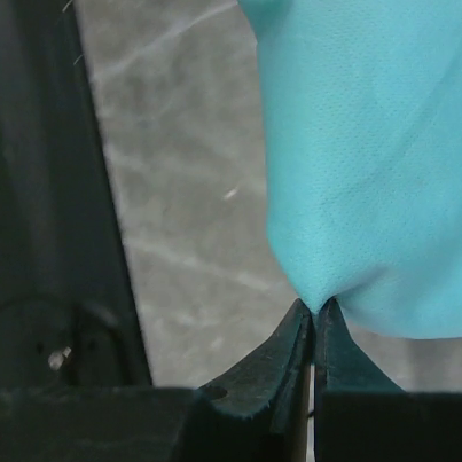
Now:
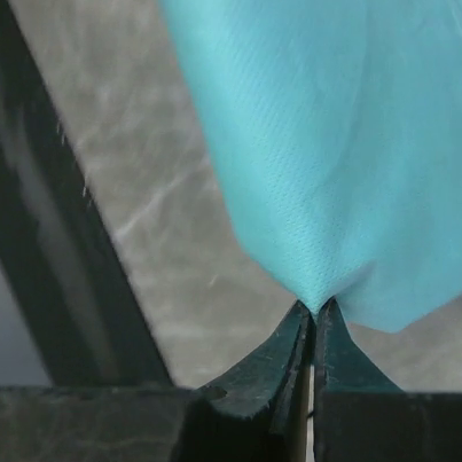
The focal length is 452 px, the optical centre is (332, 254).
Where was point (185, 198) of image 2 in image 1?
[221, 43]
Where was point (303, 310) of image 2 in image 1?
on the gripper
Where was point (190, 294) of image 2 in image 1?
[193, 201]
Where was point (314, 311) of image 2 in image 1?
on the gripper
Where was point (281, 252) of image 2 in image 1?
moved
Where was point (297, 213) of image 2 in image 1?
moved
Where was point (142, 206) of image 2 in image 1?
[149, 36]
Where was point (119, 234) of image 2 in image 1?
[104, 72]
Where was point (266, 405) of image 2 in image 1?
on the gripper
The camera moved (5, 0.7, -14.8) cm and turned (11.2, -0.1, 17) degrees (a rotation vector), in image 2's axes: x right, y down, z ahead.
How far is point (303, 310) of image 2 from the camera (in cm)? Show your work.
Match in image 1: it moves with the camera, so can't triangulate
Depth ≈ 13.2 cm
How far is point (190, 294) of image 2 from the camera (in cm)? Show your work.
Match in image 1: (193, 201)
Lens distortion: small
Corrected for the turn = (193, 201) rotated by (-11.2, 0.1, -17) degrees = (197, 331)
Disparity in y = 331 - 294 = 37 px
Pixels from centre = 331 - 254 = 77 px
Depth = (focal length * move down - pixels from centre * move ahead) / disparity = (452 * 0.7 - 77 * (-14.8)) / 37 = (316.4 - (-1139.6)) / 37 = 1456 / 37 = 39.4 cm
